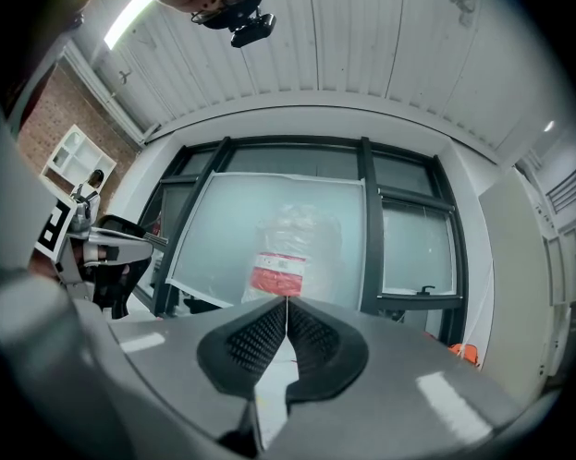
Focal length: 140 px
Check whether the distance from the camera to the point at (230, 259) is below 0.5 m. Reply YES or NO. NO
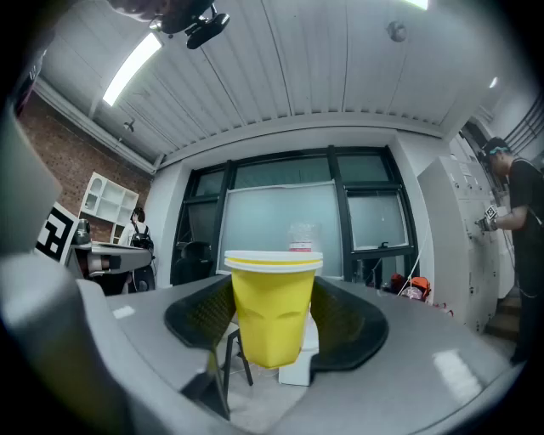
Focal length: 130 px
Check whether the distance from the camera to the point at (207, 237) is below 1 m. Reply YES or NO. NO
